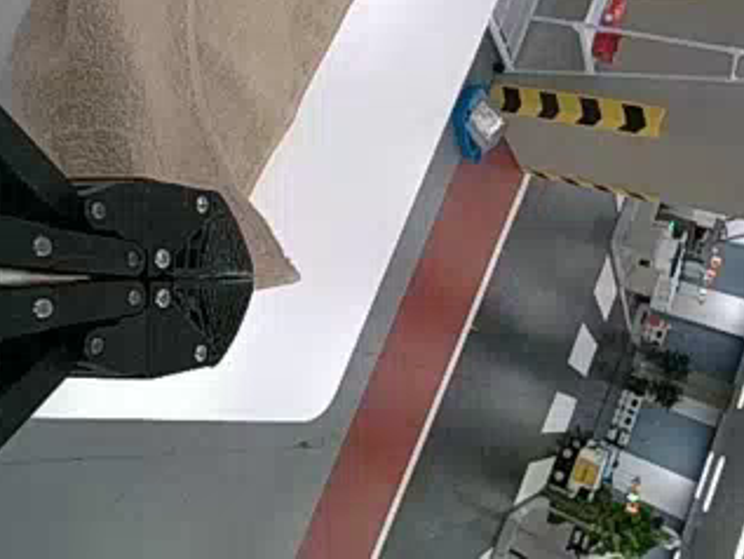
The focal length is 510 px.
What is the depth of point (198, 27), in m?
0.324
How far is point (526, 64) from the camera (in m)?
2.420
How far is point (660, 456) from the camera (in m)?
13.185
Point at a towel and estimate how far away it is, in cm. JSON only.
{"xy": [160, 81], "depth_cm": 30.0}
